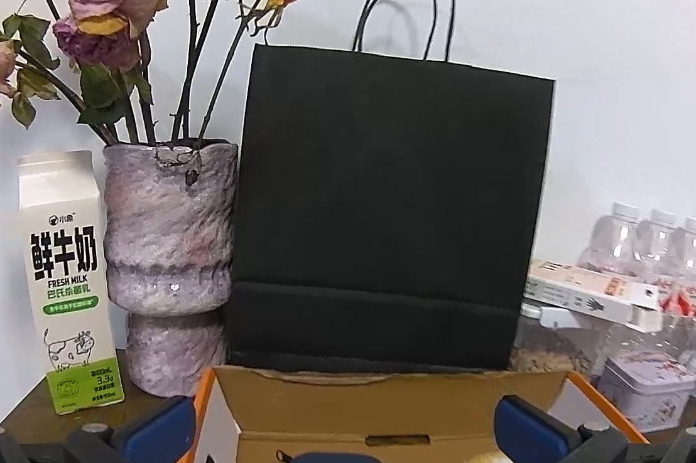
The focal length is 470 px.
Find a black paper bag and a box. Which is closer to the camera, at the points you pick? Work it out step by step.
Black paper bag: pixel (391, 181), depth ~ 37.5 cm
Box: pixel (59, 198), depth ~ 33.1 cm
Comparison: 33.1 < 37.5
Answer: box
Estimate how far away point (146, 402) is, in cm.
42.1
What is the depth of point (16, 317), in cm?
52.9
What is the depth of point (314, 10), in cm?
42.6
